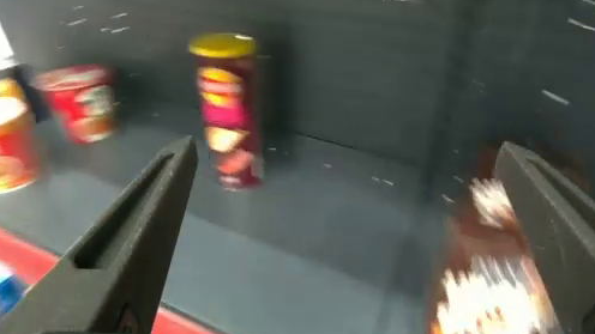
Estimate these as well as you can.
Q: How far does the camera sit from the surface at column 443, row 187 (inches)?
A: Depth: 20.9 inches.
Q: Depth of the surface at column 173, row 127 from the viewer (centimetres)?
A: Roughly 66.3 centimetres.
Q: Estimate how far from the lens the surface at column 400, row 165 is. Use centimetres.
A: 57.4 centimetres.
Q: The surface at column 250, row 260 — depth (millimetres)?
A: Roughly 456 millimetres from the viewpoint.
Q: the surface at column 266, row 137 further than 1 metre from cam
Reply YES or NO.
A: NO
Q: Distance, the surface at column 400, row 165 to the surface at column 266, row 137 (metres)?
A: Roughly 0.216 metres in a straight line.
